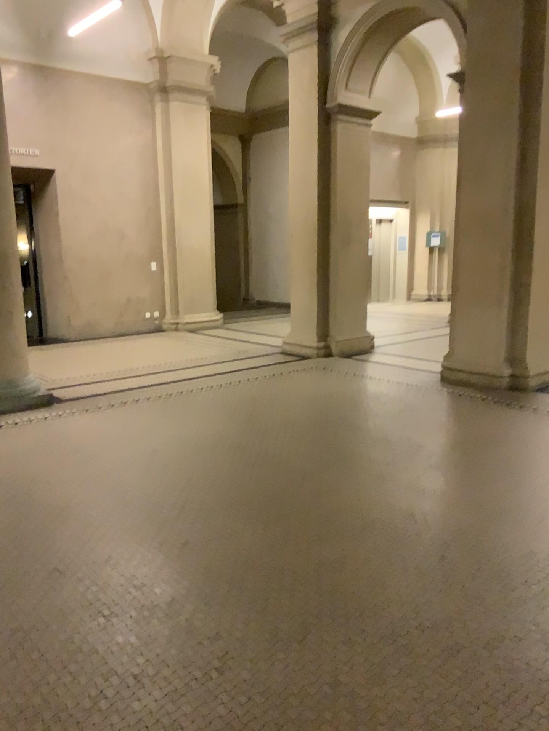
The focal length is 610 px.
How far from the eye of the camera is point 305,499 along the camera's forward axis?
136 inches

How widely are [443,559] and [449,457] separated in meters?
1.38

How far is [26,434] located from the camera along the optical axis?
463cm

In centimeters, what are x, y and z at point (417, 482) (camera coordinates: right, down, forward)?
(86, 75, 365)

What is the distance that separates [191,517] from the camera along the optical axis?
325 centimetres

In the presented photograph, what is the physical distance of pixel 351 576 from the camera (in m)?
2.64

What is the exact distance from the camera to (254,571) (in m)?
2.70

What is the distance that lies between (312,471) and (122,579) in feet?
5.09

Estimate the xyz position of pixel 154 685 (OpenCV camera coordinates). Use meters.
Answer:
(-0.39, 1.09, 2.02)

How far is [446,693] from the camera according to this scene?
6.44 ft

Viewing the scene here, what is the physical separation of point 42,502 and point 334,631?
1.92 metres

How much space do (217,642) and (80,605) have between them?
61 centimetres

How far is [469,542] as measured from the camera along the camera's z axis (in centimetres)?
292

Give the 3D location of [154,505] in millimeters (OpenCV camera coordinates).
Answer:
(-663, 826, 3396)

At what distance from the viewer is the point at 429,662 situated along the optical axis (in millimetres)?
2105

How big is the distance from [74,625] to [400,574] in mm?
1355

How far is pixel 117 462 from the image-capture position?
4051mm
